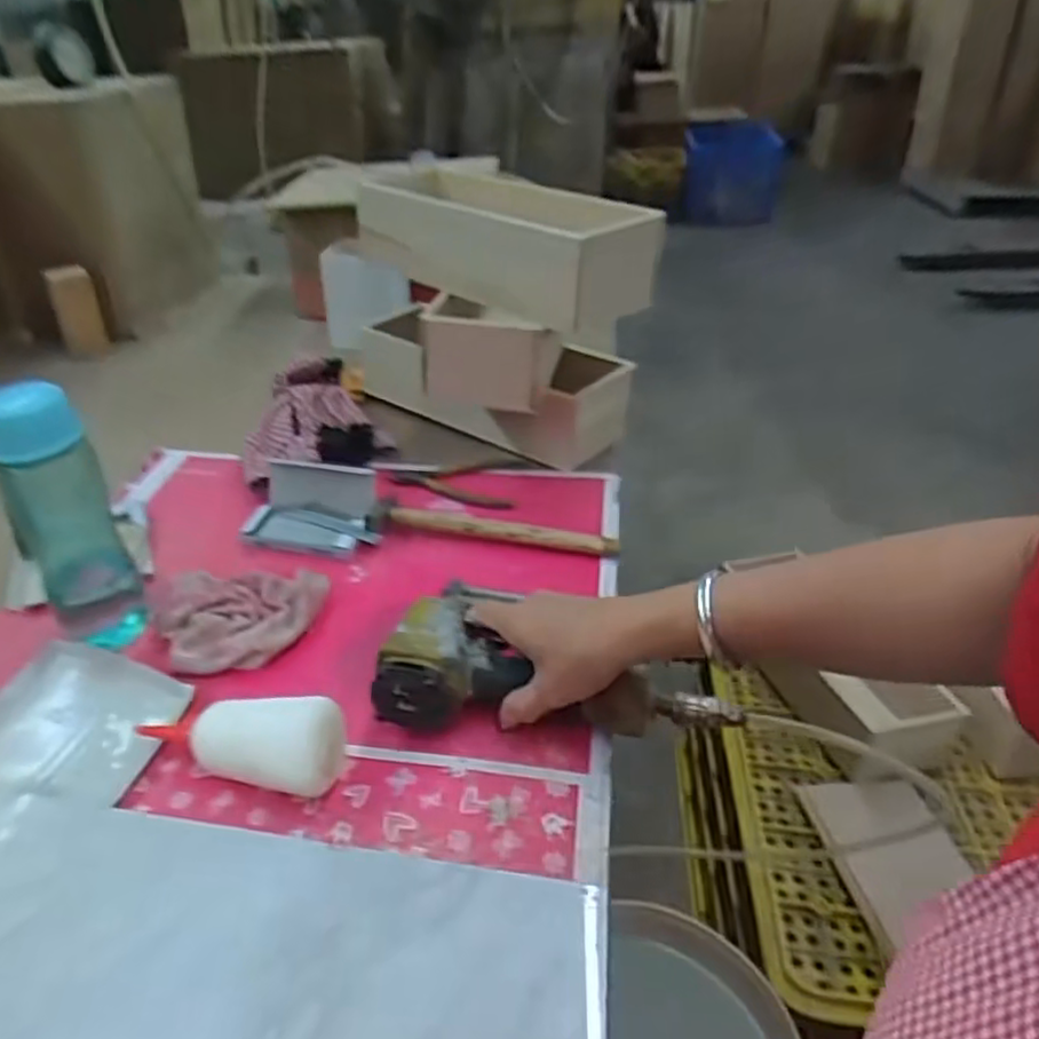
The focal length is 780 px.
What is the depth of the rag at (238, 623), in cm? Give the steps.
Edge pixels: (148, 600), (327, 598)
Physical size ≈ 15.8 cm
Size in pixels = √((327 - 148)² + (600 - 598)²) = 179 px
Distance = focal length · physical size / size in pixels = 780 · 15.8 / 179 = 68.8 cm
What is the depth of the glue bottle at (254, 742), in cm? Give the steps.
Edge pixels: (136, 731), (345, 731)
Physical size ≈ 14.8 cm
Size in pixels = 345 - 136 = 209 px
Distance = focal length · physical size / size in pixels = 780 · 14.8 / 209 = 55.2 cm
